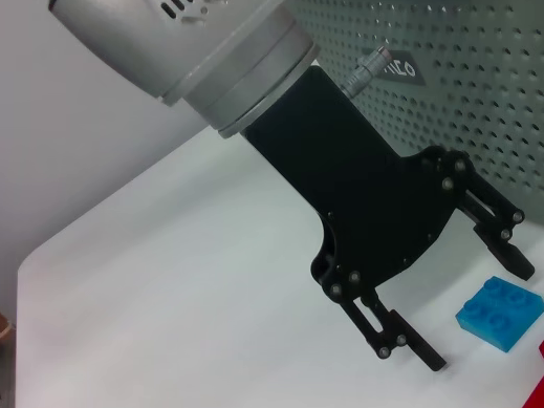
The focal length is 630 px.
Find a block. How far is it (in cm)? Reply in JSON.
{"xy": [501, 310], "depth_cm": 31.1}
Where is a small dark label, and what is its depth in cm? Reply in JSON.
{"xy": [399, 67], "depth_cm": 34.6}
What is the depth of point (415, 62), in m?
0.327
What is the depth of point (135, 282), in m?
0.529
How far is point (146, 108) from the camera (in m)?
0.725
